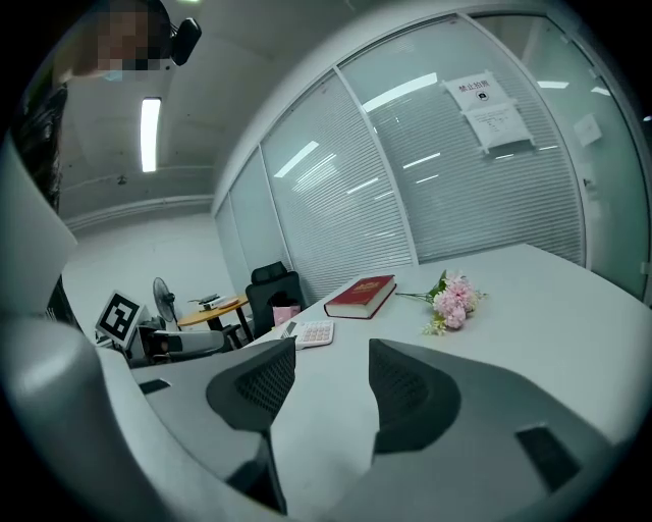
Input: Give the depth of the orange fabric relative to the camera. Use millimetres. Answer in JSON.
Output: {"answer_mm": null}
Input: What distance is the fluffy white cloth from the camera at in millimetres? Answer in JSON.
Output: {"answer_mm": null}
